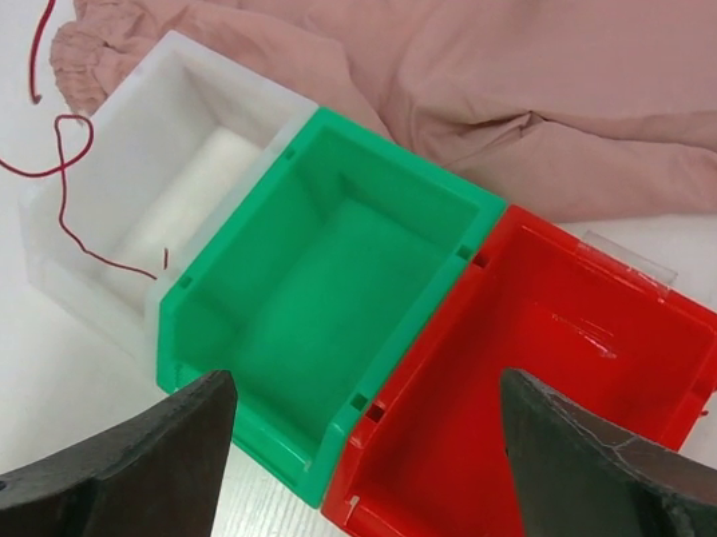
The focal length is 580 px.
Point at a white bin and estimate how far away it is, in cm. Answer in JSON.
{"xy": [195, 122], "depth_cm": 40.6}
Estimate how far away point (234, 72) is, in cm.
34.2
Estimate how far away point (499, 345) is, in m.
0.34
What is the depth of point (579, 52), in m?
0.38
